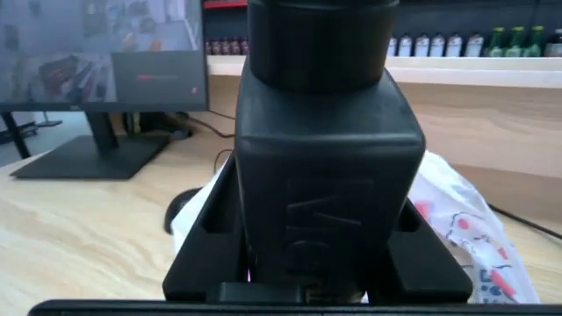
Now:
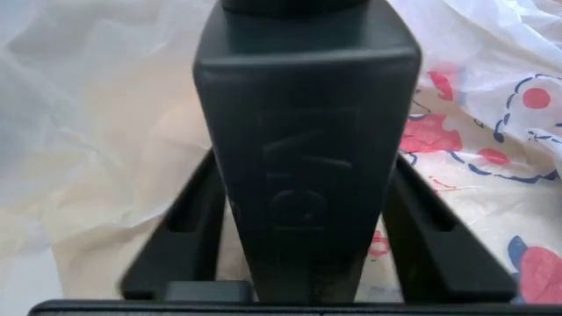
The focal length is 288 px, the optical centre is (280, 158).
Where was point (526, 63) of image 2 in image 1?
[456, 207]
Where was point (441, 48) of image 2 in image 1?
[418, 193]
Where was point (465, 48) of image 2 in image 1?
[430, 195]
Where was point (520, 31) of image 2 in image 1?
[452, 191]
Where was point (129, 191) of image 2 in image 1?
hidden
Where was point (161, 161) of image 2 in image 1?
hidden
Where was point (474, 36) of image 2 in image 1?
[433, 190]
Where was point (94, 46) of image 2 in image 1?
hidden
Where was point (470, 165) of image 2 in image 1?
hidden
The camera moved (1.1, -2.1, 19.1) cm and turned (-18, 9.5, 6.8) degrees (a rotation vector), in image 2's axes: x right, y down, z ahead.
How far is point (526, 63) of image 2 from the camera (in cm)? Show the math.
Match in image 1: (456, 207)
Lens distortion: small
Corrected for the turn = (456, 207) rotated by (18, -9.5, -6.8) degrees = (396, 98)
Disparity in x = 396 - 526 = -130 px
Pixels from centre = 396 - 280 = 116 px
Depth = (focal length * move right - pixels from centre * move ahead) / disparity = (288 * 1.1 - 116 * 19.1) / (-130) = (316.8 - 2215.6) / (-130) = -1898.8 / (-130) = 14.6 cm
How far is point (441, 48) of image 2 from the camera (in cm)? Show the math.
Match in image 1: (418, 193)
Lens distortion: small
Corrected for the turn = (418, 193) rotated by (18, -9.5, -6.8) degrees = (363, 89)
Disparity in x = 363 - 441 = -78 px
Pixels from centre = 363 - 280 = 83 px
Depth = (focal length * move right - pixels from centre * move ahead) / disparity = (288 * 1.1 - 83 * 19.1) / (-78) = (316.8 - 1585.3) / (-78) = -1268.5 / (-78) = 16.3 cm
